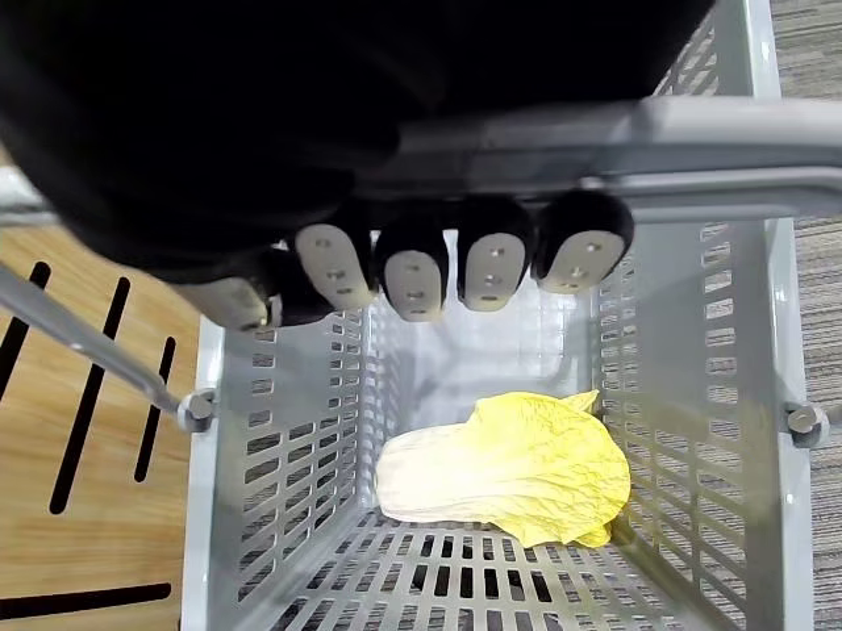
What's the actual width across the pale yellow cabbage at pixel [513, 467]? I need it in inches. Use a full sentence. Answer: The estimated width of the pale yellow cabbage at pixel [513, 467] is 4 inches.
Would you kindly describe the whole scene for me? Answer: A robotic gripper with black and pale-tipped fingers is positioned above a grey slotted basket holding a yellow and white leafy item. To the left is a light wooden surface with dark elongated slots or stripes, and to the right is a grey streaked surface.
I want to know how far the pale yellow cabbage at pixel [513, 467] is from the camera. I need it in inches. Use a full sentence. Answer: The pale yellow cabbage at pixel [513, 467] lies at roughly 12 inches from the camera.
The pale yellow cabbage at pixel [513, 467] — real length? I need it in inches. Use a full sentence. Answer: At its longest, the pale yellow cabbage at pixel [513, 467] measures roughly 7 inches.
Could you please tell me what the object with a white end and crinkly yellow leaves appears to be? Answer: It appears to be a napa cabbage, either real or a model of one.
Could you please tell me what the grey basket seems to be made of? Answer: The grey basket seems to be made of plastic.
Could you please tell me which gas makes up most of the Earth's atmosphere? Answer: Nitrogen makes up most of the Earth's atmosphere.
